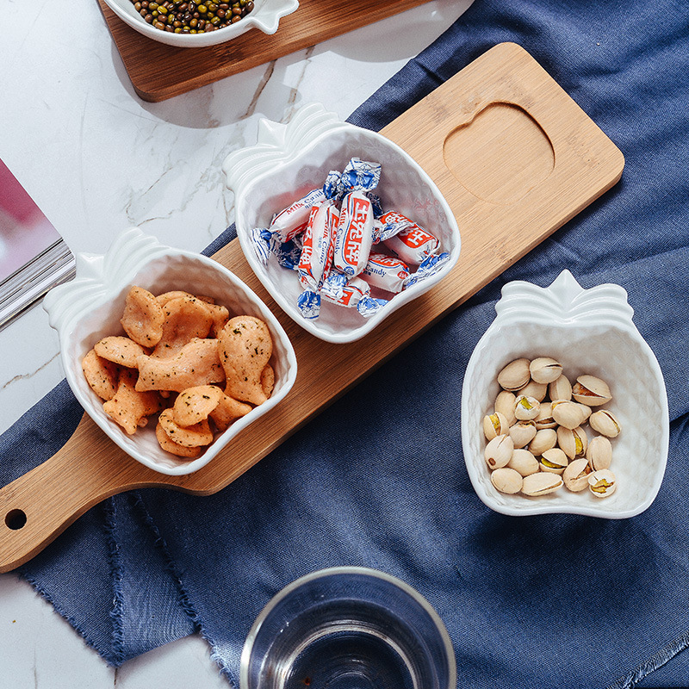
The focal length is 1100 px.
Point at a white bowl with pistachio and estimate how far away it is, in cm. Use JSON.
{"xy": [565, 405], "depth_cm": 54.8}
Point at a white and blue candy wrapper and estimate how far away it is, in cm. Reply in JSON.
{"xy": [351, 294], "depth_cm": 54.1}
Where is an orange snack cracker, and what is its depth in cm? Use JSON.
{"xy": [245, 357], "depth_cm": 51.6}
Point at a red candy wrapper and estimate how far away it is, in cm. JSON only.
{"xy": [354, 234], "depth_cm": 54.2}
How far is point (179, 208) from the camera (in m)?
0.606
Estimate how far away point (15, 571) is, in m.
0.568
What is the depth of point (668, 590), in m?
0.561
